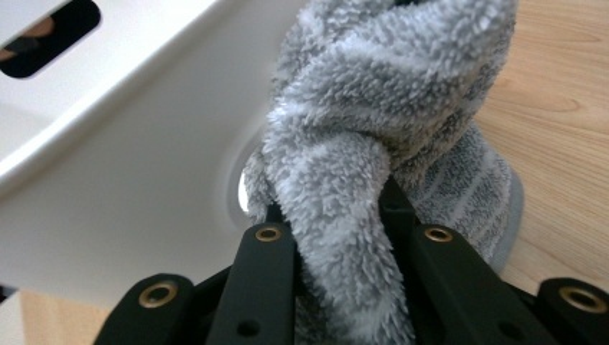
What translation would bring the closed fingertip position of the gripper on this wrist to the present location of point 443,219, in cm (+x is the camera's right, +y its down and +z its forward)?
(5.1, 1.4, 2.1)

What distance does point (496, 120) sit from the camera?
0.198 m

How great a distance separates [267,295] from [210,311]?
2.0 cm

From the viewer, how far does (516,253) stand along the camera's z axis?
151 mm

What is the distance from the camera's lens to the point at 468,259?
64 millimetres

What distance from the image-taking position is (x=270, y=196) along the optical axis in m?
0.092

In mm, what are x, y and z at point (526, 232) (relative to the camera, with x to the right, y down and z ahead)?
(112, 30, 156)

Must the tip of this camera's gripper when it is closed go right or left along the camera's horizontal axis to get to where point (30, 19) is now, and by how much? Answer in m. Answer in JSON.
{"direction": "left", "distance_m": 0.216}

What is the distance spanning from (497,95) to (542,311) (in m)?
0.190

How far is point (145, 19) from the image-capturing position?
0.282 metres

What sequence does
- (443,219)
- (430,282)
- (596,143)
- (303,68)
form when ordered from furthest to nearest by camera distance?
1. (596,143)
2. (443,219)
3. (303,68)
4. (430,282)

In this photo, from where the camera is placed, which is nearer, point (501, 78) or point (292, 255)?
point (292, 255)

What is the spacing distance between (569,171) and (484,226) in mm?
77

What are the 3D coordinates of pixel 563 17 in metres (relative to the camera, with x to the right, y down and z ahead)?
(0.193, -0.115, 0.231)

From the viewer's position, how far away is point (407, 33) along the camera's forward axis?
7.4cm

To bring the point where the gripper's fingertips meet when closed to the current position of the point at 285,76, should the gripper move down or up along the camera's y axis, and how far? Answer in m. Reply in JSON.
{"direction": "up", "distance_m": 0.033}

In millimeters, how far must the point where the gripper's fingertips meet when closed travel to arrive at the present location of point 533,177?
131

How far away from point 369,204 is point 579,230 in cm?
14.0

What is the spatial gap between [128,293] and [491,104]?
22.6 cm

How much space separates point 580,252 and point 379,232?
0.442 ft

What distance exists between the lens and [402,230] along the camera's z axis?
78 mm

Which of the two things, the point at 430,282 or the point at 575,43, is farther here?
the point at 575,43

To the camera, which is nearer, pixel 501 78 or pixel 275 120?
pixel 275 120

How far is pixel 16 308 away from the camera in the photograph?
22.6cm

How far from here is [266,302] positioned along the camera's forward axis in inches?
2.13

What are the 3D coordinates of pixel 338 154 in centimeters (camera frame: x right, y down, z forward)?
(0.9, -0.4, 8.0)

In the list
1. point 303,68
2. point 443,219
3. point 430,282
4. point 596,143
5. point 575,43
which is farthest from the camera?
point 575,43
